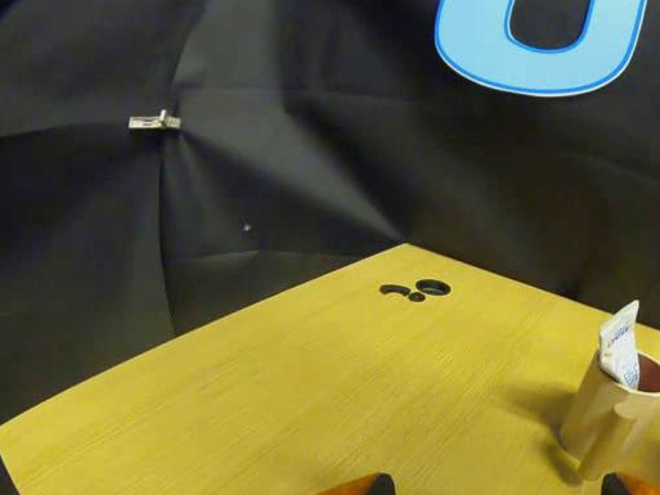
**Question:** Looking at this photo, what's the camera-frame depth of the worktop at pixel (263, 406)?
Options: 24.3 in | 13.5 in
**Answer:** 13.5 in

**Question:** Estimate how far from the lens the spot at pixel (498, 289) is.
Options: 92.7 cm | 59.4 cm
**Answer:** 59.4 cm

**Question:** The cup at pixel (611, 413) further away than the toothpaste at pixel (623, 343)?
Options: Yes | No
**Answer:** No

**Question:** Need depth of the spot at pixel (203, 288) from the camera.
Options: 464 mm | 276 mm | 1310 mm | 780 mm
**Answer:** 780 mm

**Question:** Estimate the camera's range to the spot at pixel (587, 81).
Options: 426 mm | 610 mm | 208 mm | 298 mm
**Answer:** 426 mm

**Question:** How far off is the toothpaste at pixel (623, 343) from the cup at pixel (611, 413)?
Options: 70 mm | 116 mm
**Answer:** 70 mm

